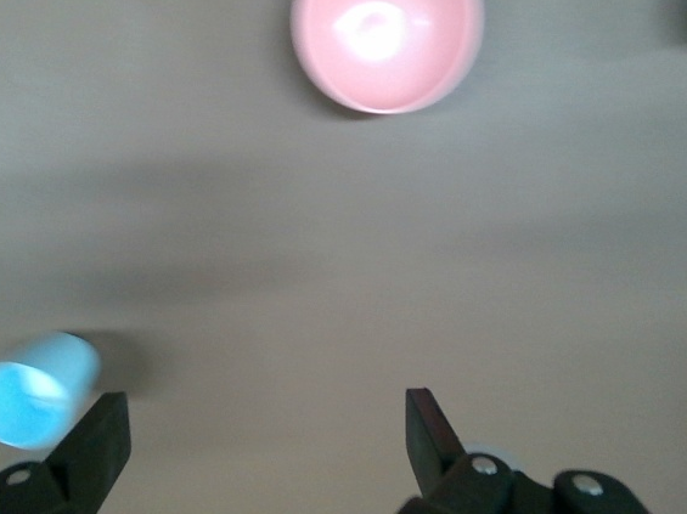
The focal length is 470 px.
> The pink bowl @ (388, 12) is on the left or the right of the end effector?
right
> Tell me the distance from the viewpoint to the paler blue cup. (in m) Leave out the unit.
0.416
> Determine the left-right offset of the paler blue cup from the fingertips. (in m)
left by 0.235
> What up/down adjustment of the end effector, in its own frame, centers it on the pink bowl, in m?
up by 0.210
> remaining TCP advance to the pink bowl, in m? Leave out the unit.
0.257
